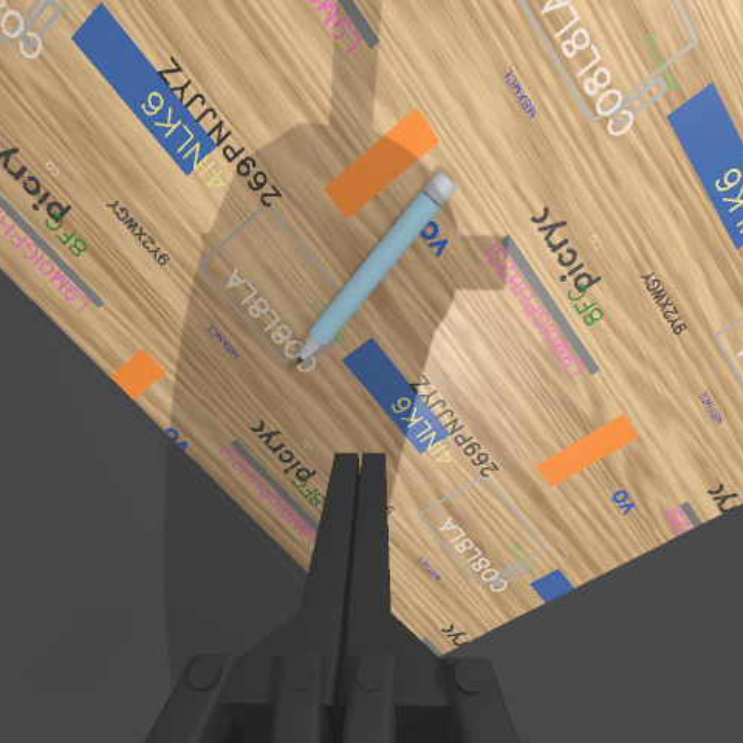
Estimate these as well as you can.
The point at (697, 705) is on the left or the right of the end effector? right
Does reaching the point at (740, 717) mean moving the hand left or right? right
Report the distance the marker near (380, 262) lies ahead of the fingertips along the gripper's heading. Report lengths in m. 0.119
What is the Euclidean distance from the gripper fingertips to the point at (256, 522)? Report lengths in m. 0.185
By how much should the gripper move forward to bring its tips level with the point at (740, 717)? Report lengths in m. 0.030
Along the gripper's pointing direction, would the point at (697, 705) lie beyond a 0.057 meters advance? Answer yes or no. No
